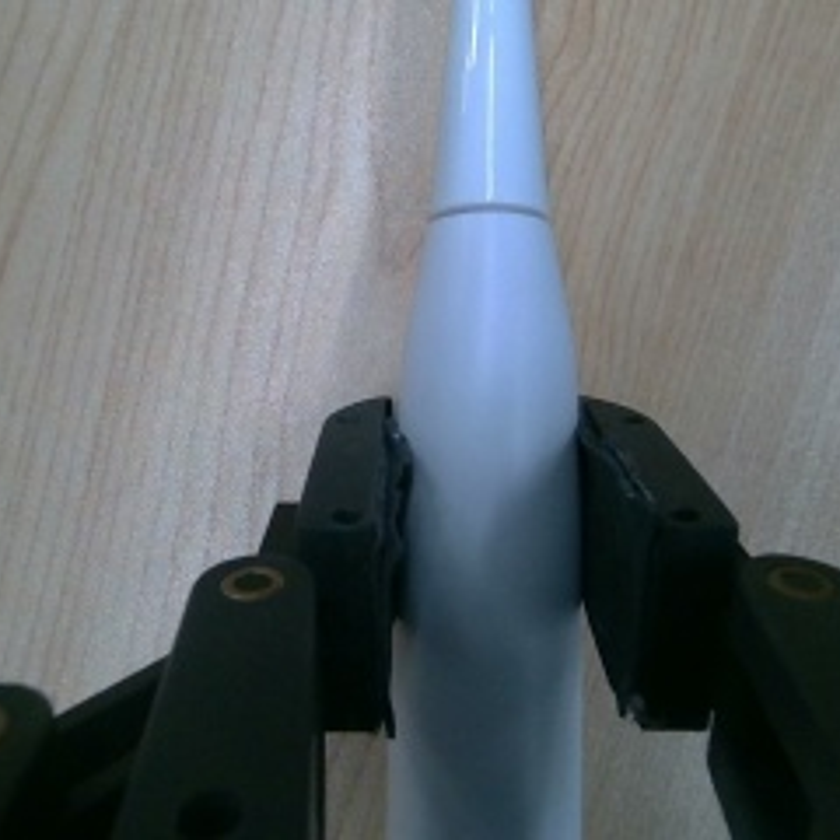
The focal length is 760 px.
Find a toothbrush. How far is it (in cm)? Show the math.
Pixel: (488, 526)
Edges: (396, 418), (575, 422)
Size in the image = √((575 - 396)² + (422 - 418)²) = 179 px
Real size ≈ 2.1 cm
Depth = focal length · real size / size in the image = 760 · 2.1 / 179 = 8.9 cm
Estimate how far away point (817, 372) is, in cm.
11.3
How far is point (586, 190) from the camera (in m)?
0.113
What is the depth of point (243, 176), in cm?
11.3
